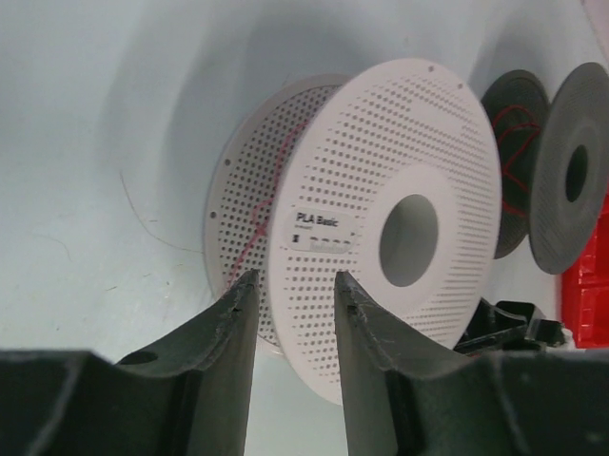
Should the end effector go left or right so it's aligned with the grey spool located at 577,137? -> Easy: right.
Which way is the white perforated spool located at 398,140 from the fingertips, left or right, and how far? Answer in centimetres. -> 5.2 centimeters to the right or so.
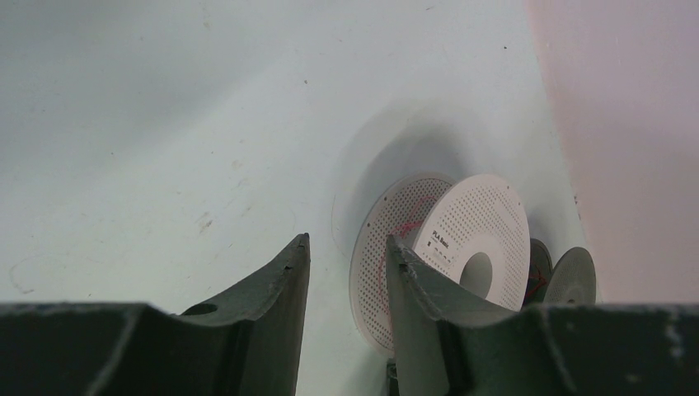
Should the end effector go left or right so it's aligned with the white perforated spool located at 425,185? -> Easy: right.
